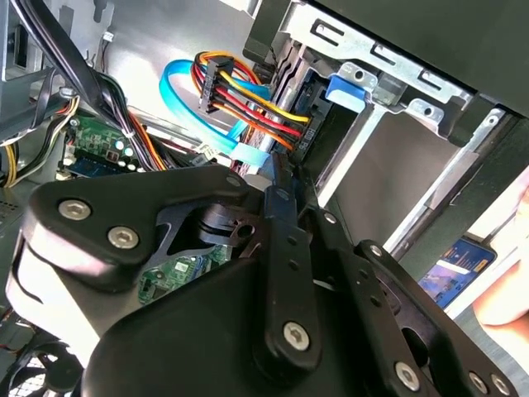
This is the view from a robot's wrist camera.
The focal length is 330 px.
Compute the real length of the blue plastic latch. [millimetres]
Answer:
16
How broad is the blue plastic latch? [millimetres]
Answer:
11
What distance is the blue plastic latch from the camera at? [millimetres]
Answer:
134
